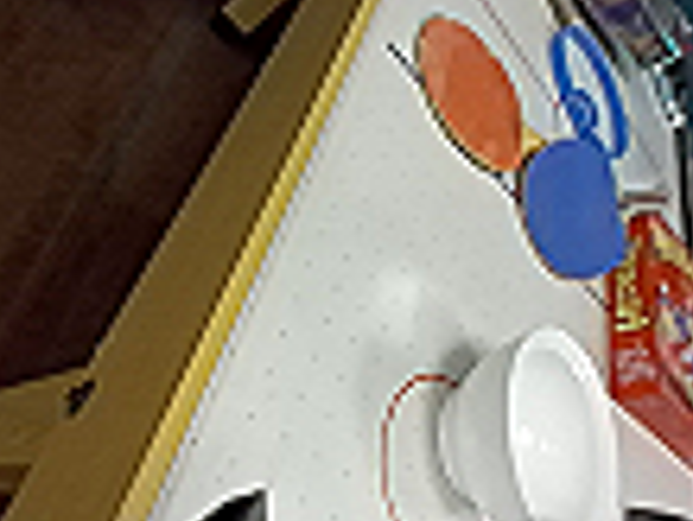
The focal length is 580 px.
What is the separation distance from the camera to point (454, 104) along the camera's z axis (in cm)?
53.3

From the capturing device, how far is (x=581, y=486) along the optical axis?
16.34 inches

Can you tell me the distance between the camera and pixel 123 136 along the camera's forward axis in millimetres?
1159

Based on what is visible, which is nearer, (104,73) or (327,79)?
(327,79)

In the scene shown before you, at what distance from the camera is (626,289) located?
0.675 meters

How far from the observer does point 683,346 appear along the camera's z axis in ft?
2.209

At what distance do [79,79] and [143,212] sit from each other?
28.2cm

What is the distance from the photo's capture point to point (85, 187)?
1.076 metres

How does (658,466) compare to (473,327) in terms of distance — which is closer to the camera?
(473,327)

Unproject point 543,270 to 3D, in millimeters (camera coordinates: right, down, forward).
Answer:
(202, 10, 591)

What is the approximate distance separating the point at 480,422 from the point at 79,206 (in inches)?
36.48

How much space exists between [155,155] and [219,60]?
336 mm

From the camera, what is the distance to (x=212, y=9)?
142.3 centimetres

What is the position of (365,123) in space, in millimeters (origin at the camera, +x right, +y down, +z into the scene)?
(15, -104, 443)

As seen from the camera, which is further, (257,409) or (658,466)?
(658,466)

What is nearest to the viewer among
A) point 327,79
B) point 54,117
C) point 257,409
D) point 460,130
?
point 257,409

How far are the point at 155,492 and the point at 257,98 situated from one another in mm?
305

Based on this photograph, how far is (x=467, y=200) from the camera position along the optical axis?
0.522m

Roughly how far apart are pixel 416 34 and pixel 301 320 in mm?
315

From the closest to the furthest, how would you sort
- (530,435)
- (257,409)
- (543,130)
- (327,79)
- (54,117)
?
(257,409)
(327,79)
(530,435)
(543,130)
(54,117)

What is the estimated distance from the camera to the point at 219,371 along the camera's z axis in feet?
0.979

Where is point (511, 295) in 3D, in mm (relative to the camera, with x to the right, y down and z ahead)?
(153, 33, 534)

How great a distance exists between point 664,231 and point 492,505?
20.47 inches
